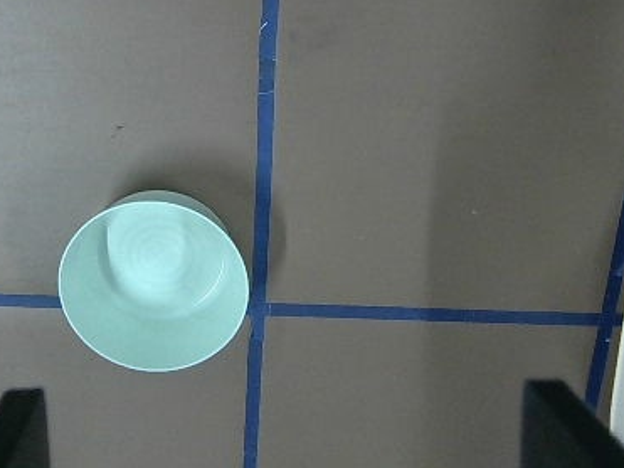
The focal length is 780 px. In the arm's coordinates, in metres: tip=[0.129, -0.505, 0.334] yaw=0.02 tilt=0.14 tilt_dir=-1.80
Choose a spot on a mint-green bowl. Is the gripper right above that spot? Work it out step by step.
Mint-green bowl: pixel (153, 280)
Spot straight below the gripper: (263, 84)
Gap right in the picture ≈ -0.076 m
Gap up in the picture ≈ -0.136 m
Picture right, in the arm's axes = (cos(yaw), sin(yaw)) = (cos(0.02), sin(0.02)) = (1.000, 0.020)
Picture up, in the arm's axes = (-sin(yaw), cos(yaw)) = (-0.020, 1.000)
Move = gap right × picture right + gap up × picture up = -0.076 × (1.000, 0.020) + (-0.136) × (-0.020, 1.000) = (-0.073, -0.138) m
New position = tip + move = (0.129, -0.505) + (-0.073, -0.138) = (0.056, -0.643) m
Length of the move = √((-0.073)² + (-0.138)²) = 0.156 m
Lined up (within 0.02 m)? 0.156 ≥ 0.02, so no
